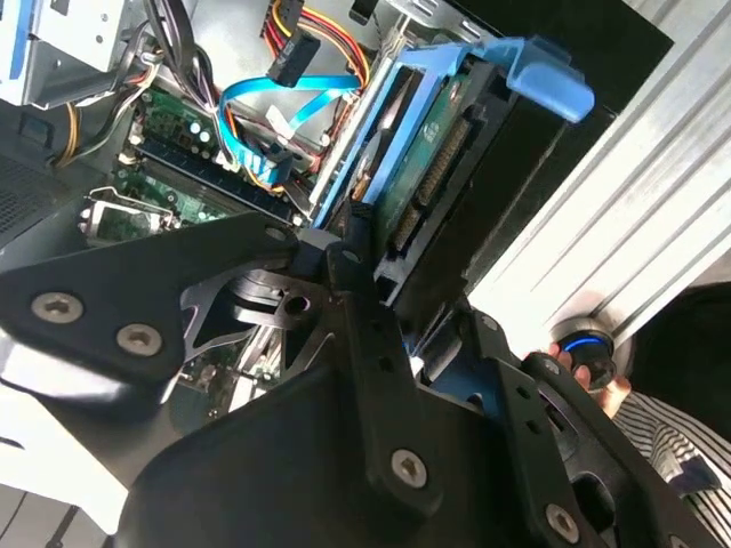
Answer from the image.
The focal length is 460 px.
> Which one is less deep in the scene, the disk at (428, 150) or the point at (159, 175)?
the disk at (428, 150)
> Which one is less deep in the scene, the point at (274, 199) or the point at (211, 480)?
the point at (211, 480)
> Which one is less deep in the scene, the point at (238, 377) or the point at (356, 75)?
the point at (356, 75)
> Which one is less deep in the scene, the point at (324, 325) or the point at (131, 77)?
the point at (324, 325)
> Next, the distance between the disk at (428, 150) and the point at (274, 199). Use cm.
27.2 cm
